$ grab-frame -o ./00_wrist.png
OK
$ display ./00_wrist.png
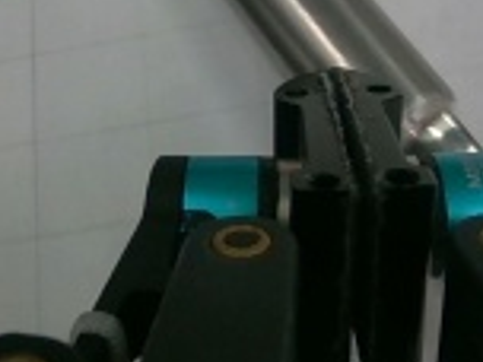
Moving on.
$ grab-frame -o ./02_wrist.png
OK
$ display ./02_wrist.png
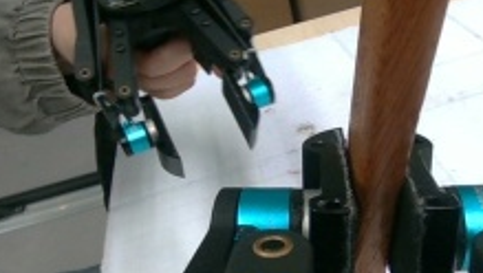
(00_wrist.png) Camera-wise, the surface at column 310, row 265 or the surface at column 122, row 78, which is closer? surface at column 310, row 265
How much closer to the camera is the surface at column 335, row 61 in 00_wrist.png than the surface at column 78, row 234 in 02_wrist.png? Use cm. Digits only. 132
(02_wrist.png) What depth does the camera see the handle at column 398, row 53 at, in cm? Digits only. 7
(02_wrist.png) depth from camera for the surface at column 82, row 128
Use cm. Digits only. 194
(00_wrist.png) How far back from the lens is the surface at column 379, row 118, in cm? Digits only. 8
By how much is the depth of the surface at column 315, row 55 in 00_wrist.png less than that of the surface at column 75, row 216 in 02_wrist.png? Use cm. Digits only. 139
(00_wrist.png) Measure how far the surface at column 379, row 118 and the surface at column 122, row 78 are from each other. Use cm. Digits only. 7
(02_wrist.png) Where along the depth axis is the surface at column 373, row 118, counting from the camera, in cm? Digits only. 8
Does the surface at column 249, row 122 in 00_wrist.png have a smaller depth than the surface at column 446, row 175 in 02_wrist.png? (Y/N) Y
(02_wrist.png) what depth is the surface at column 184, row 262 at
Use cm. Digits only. 32
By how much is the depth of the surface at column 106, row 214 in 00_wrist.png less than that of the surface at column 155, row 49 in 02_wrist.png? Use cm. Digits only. 17
